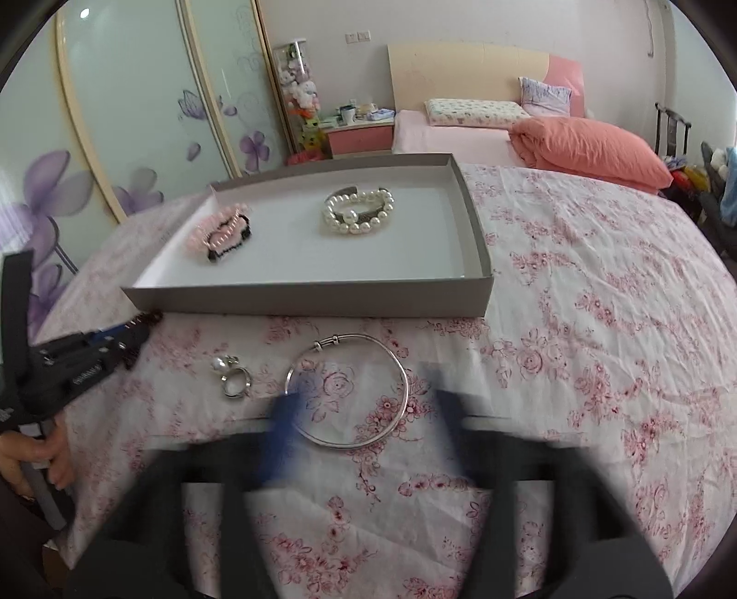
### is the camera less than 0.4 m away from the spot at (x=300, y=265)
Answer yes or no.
Yes

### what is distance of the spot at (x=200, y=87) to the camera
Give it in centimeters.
That's 97.8 cm.

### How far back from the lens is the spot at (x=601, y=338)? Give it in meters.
It's about 0.141 m away.

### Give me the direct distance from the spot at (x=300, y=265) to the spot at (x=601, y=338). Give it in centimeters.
My estimate is 23.7 cm.

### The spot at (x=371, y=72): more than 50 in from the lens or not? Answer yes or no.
Yes

